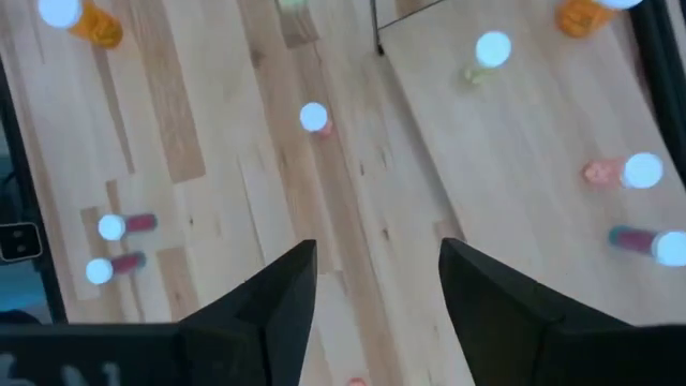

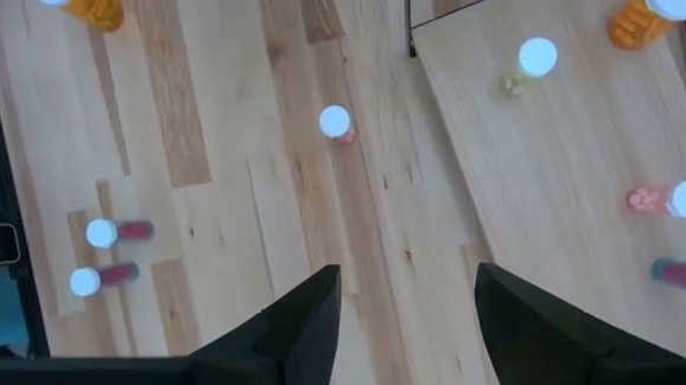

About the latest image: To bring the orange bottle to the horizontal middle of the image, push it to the left.
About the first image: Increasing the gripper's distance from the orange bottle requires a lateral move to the right.
